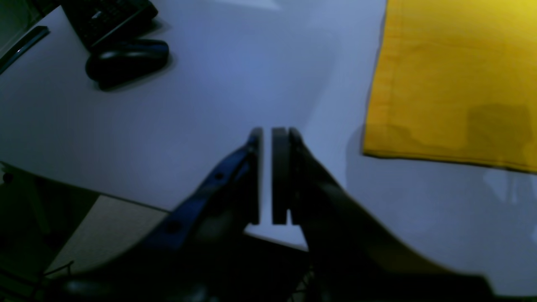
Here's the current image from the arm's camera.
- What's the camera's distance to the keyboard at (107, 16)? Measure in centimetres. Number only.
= 39.1
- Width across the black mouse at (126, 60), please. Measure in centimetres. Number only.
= 5.2
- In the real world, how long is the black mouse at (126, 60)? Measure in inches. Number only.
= 4.4
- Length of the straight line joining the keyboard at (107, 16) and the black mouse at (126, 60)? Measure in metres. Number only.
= 0.165
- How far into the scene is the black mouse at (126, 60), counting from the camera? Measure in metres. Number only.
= 0.307
